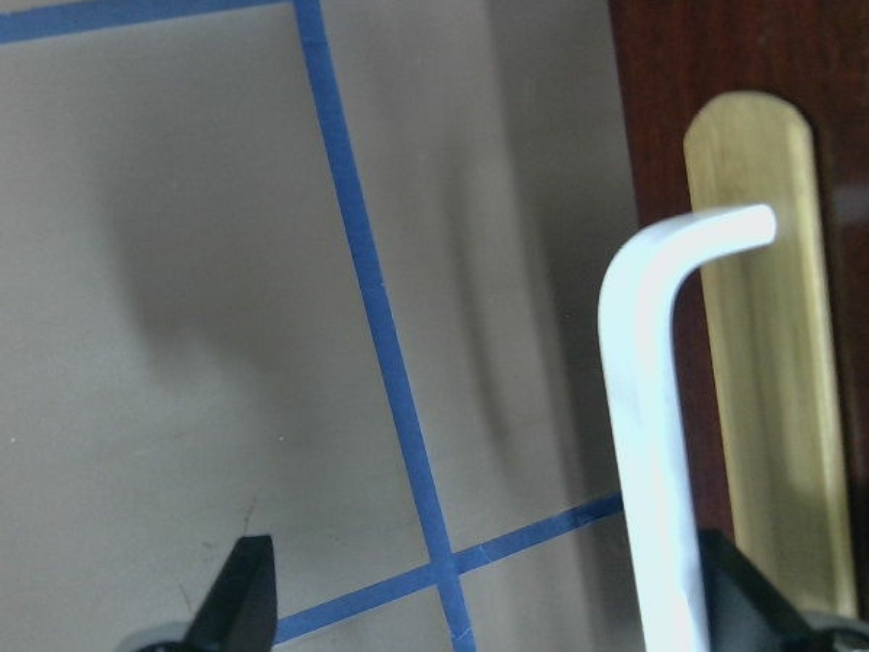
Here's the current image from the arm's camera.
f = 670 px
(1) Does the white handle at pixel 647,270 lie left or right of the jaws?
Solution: Right
